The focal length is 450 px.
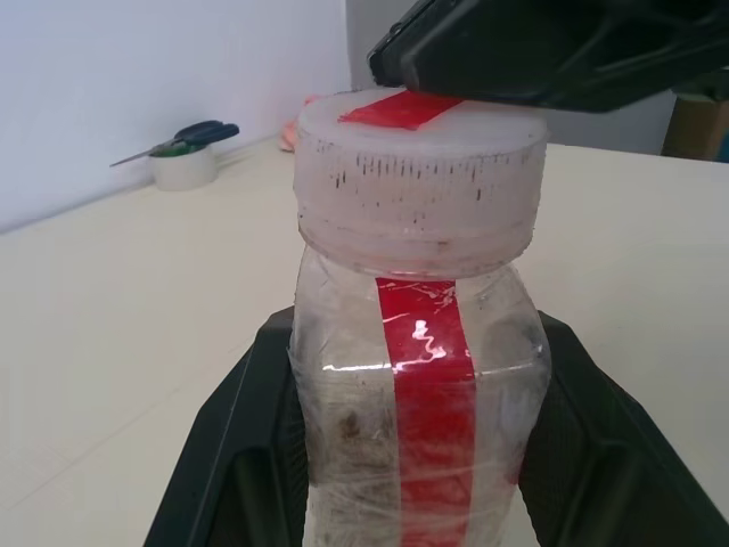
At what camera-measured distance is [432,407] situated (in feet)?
0.200

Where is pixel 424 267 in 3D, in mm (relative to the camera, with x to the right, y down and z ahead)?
(8, -1, 61)

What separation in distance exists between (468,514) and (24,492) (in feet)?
0.848

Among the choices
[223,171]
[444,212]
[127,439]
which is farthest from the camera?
[223,171]

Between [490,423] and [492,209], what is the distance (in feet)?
0.098

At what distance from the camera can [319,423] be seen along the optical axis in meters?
0.065

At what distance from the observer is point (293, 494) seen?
0.064m

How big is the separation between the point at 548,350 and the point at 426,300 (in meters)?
0.021

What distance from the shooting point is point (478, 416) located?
0.203 ft

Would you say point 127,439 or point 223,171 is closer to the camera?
point 127,439

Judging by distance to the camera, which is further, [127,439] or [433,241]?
[127,439]

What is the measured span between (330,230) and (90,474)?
24.9cm

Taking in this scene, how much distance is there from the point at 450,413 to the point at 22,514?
0.258 m

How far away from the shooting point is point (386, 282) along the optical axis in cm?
6.3

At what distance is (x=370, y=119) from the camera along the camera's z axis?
0.063 meters

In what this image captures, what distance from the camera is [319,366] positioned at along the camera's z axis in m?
0.062

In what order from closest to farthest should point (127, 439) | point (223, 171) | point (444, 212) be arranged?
point (444, 212)
point (127, 439)
point (223, 171)

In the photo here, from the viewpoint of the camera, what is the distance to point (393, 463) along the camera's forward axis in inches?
2.58

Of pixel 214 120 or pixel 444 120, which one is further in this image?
pixel 214 120

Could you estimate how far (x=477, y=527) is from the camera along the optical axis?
7.3cm

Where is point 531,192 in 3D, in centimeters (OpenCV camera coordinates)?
(2.3, -1.2, 6.1)

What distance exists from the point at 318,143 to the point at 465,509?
2.34 inches

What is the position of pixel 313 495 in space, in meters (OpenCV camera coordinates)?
(-0.008, 0.036, 0.073)
